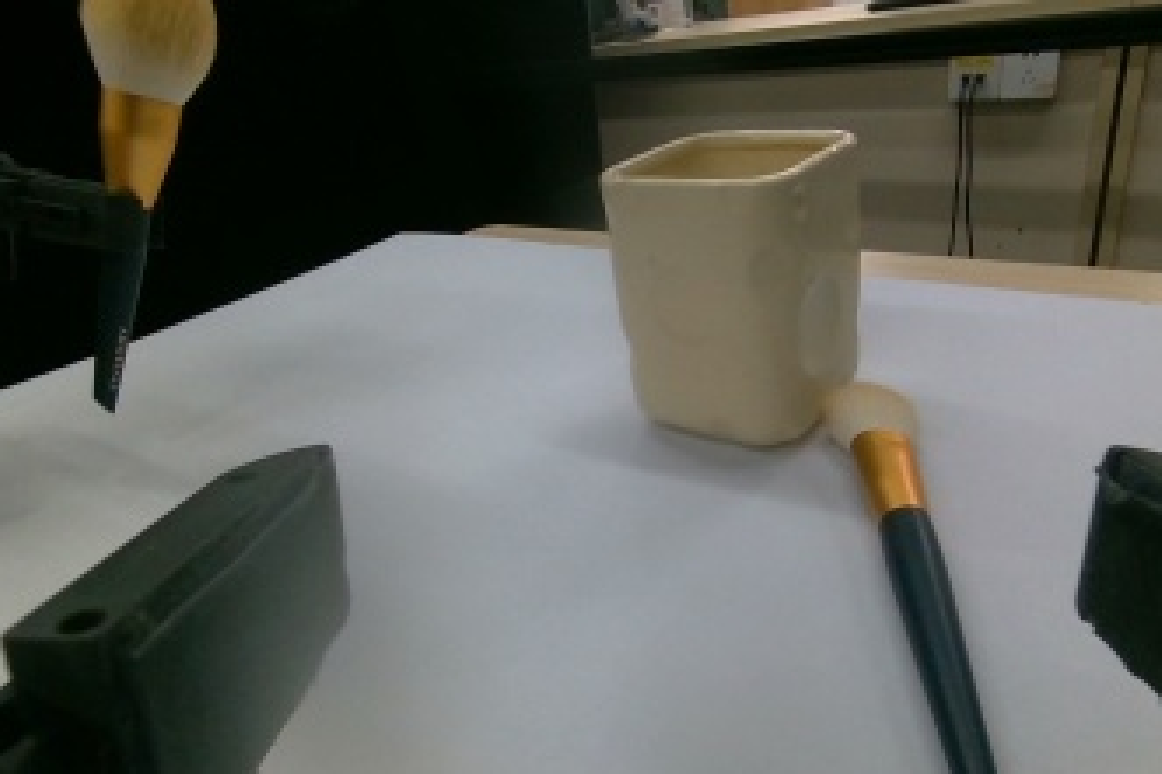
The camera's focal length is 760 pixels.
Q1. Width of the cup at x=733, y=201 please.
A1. I'd say 9.6 cm.

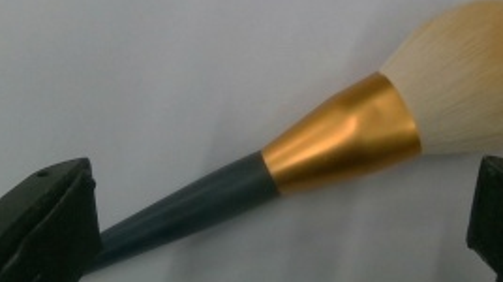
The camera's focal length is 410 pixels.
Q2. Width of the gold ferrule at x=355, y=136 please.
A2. I'd say 2.5 cm.

